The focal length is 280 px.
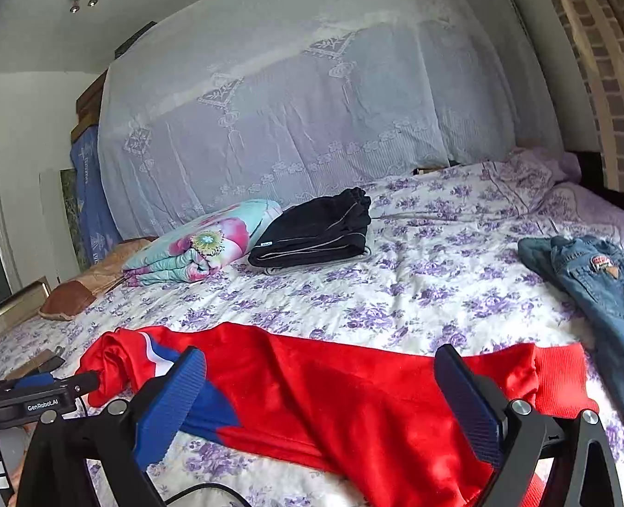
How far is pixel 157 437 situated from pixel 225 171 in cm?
106.2

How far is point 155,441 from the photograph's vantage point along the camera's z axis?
0.203ft

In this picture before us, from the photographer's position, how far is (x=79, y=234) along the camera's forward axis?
1453mm

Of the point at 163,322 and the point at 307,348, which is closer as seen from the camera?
the point at 307,348

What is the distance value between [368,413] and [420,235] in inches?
20.10

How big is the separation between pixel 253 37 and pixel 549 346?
47.35 inches

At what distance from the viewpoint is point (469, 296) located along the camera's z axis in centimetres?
32.9

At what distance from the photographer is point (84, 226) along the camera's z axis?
141.0 cm

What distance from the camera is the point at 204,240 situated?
0.676 metres

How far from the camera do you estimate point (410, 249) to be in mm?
547

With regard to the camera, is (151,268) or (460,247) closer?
(460,247)

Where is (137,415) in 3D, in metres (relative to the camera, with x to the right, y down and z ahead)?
(-0.051, 0.046, 0.061)

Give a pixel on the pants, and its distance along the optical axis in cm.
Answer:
(346,396), 19.4 cm

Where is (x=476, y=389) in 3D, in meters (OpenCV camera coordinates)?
(0.052, 0.042, 0.071)

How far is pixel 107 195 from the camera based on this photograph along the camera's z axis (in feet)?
3.758

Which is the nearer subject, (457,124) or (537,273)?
(537,273)

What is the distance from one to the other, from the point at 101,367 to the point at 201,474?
0.222 m

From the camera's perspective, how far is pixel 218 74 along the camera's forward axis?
90.2 centimetres
